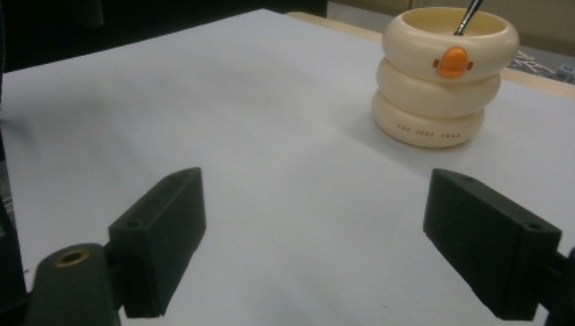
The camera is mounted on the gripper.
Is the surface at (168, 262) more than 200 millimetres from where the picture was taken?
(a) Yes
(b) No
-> b
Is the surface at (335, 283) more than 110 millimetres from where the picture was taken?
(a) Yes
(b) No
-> a
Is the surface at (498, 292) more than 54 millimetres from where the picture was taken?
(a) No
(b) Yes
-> b
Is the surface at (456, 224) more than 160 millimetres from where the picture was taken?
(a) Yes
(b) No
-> b
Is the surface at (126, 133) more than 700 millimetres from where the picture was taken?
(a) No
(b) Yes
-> a
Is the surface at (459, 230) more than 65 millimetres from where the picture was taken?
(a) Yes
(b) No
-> a
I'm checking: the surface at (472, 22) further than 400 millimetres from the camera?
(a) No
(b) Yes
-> a
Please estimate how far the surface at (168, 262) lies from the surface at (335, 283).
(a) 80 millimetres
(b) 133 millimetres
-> b
